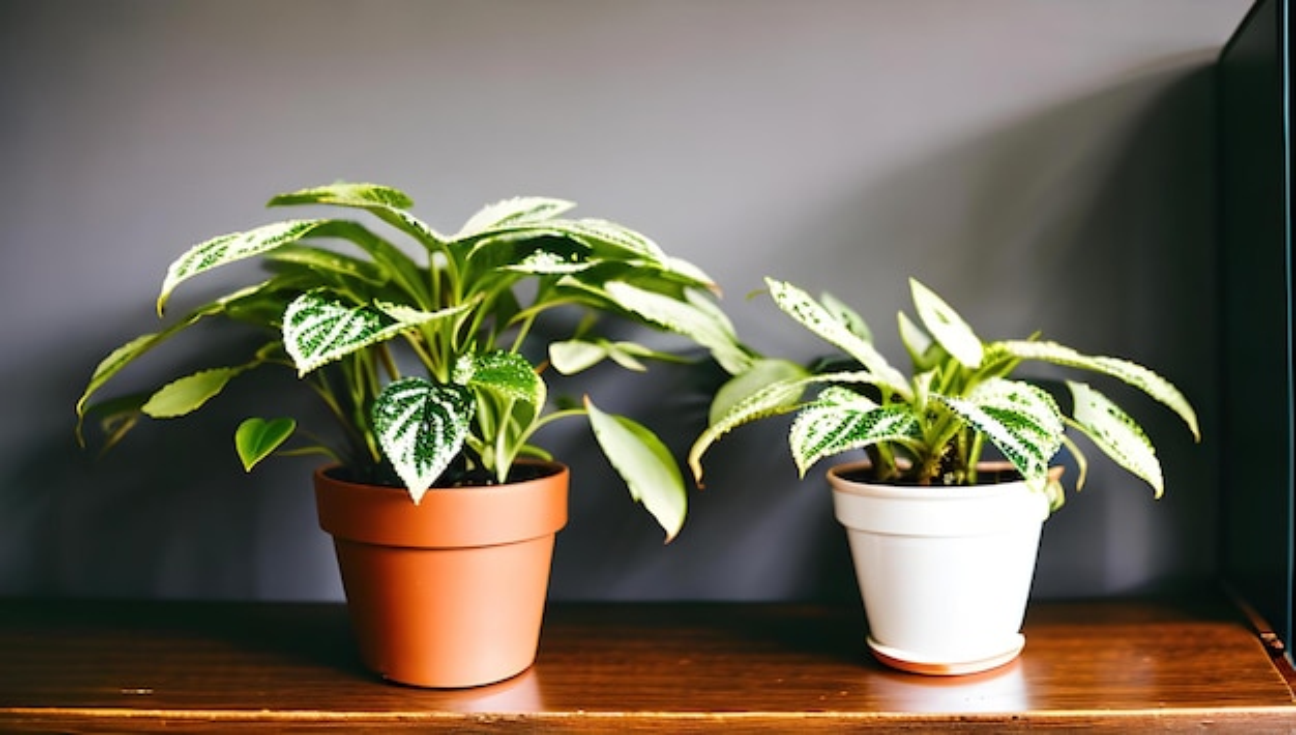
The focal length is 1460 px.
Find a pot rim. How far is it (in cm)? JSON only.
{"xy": [928, 489], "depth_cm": 82.8}
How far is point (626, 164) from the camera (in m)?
1.024
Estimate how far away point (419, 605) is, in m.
0.832
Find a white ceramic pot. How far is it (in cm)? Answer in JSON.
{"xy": [940, 568], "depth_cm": 83.2}
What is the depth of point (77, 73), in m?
1.043
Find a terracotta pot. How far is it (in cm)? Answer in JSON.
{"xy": [446, 574], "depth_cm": 82.9}
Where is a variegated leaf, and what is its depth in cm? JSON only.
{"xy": [1110, 369], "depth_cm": 85.4}
